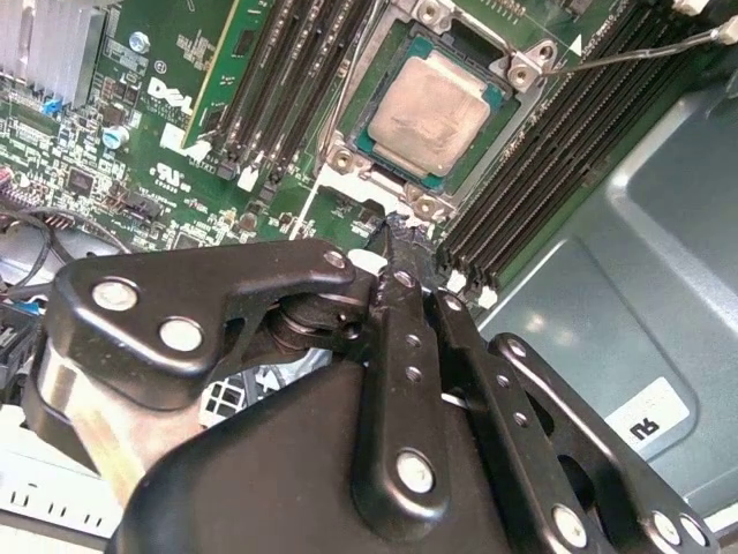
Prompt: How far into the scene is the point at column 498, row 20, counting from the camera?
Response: That's 0.183 m.

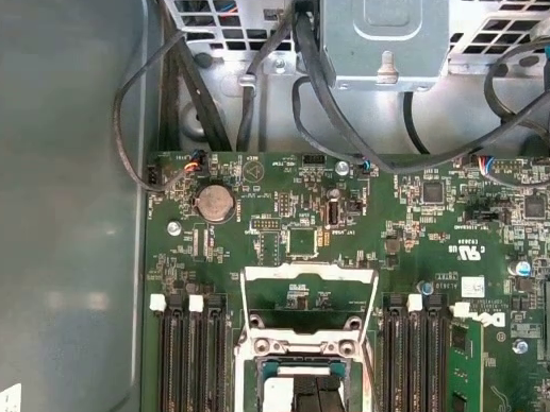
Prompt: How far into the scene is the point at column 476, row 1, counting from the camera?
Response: That's 0.200 m.

